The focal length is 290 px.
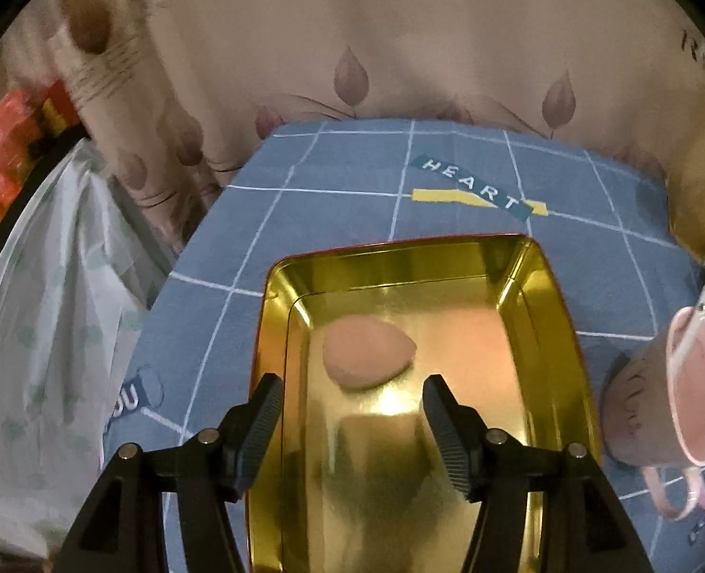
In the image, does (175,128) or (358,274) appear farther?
(175,128)

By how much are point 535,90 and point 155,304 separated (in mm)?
501

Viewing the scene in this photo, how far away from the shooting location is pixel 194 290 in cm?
23.7

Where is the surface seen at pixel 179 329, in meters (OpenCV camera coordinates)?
(-0.150, 0.036, 0.218)

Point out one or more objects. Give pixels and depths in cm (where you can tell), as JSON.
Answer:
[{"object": "pink egg-shaped makeup sponge", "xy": [367, 360]}, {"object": "gold tin tray", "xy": [542, 314], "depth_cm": 15.3}, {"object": "pink mug", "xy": [675, 390]}]

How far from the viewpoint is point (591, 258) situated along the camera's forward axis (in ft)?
0.640

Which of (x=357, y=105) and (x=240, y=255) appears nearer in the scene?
(x=240, y=255)

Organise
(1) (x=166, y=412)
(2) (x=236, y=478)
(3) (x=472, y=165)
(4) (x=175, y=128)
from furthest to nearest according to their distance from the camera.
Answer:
1. (4) (x=175, y=128)
2. (3) (x=472, y=165)
3. (1) (x=166, y=412)
4. (2) (x=236, y=478)

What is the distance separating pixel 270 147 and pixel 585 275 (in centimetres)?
39.0

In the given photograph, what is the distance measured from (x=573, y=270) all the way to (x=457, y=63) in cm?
27.6

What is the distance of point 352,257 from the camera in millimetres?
181

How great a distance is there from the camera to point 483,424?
0.252 ft

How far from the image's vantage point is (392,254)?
180 mm

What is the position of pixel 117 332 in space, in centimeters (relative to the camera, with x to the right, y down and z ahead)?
(-48.1, 8.8, 45.0)

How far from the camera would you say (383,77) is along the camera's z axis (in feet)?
1.004

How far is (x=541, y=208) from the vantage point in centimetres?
23.3

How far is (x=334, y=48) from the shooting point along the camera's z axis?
0.279 meters

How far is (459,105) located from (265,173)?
0.872 ft
